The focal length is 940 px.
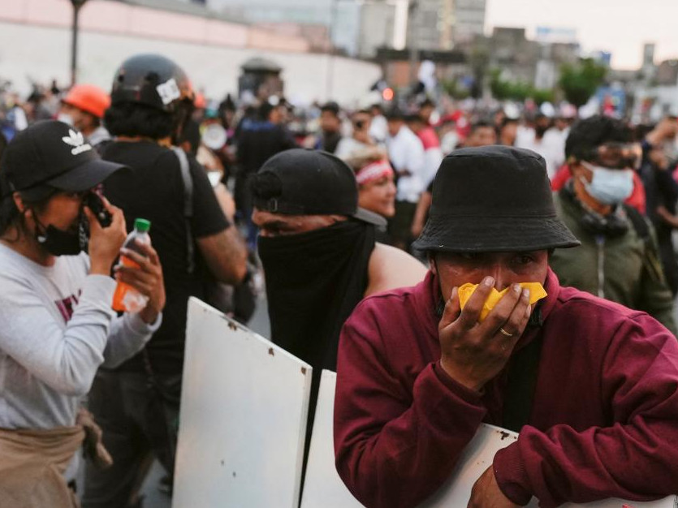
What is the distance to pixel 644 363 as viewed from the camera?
1755 mm

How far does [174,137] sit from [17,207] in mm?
1237

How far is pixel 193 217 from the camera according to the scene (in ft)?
12.3

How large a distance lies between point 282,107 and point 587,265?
10310 millimetres

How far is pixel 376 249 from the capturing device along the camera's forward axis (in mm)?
3025

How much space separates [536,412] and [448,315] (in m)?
0.32

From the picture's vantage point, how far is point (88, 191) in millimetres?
2942

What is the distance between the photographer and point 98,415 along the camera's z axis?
3918mm

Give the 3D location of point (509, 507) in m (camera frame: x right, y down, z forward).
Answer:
(0.32, 0.47, 1.75)

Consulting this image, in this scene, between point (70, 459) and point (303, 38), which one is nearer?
point (70, 459)

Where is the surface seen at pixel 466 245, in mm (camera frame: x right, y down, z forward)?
(240, -16, 1784)

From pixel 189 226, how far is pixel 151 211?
161 millimetres

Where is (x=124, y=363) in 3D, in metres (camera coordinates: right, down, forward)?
(-0.86, 0.44, 3.78)

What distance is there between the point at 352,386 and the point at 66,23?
55.8 metres

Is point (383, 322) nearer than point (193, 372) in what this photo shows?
Yes

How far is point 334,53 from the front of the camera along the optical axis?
68.5m

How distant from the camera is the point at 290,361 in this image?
7.77ft

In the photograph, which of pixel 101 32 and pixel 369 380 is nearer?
pixel 369 380

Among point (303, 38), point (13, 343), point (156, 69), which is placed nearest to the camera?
point (13, 343)

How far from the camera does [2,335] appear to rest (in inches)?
106

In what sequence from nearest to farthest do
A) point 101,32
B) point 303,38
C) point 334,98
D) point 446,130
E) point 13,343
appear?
point 13,343 → point 446,130 → point 101,32 → point 334,98 → point 303,38

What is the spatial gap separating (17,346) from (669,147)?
28.5ft

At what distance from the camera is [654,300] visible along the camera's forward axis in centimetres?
380
